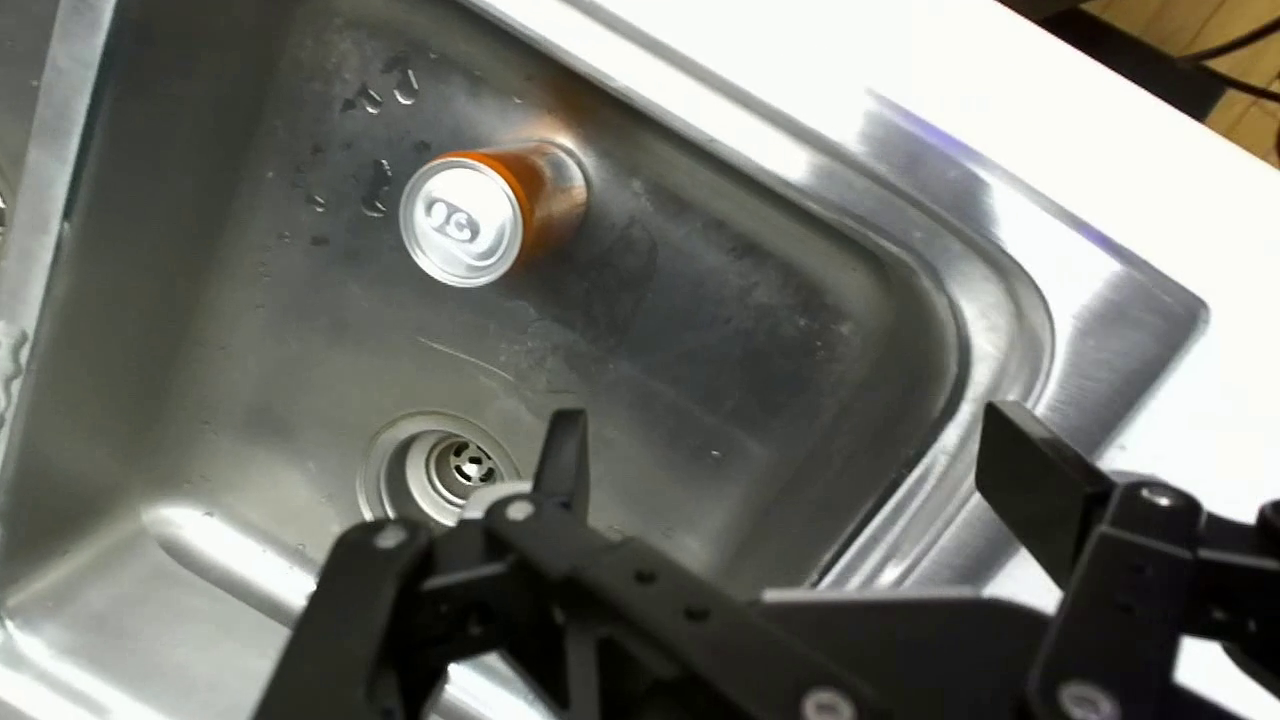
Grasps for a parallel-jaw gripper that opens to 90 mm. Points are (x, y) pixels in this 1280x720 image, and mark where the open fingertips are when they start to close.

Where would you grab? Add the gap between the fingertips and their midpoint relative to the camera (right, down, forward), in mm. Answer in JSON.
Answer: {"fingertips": [[453, 129], [522, 287]], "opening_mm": 76, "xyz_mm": [-72, -64, 331]}

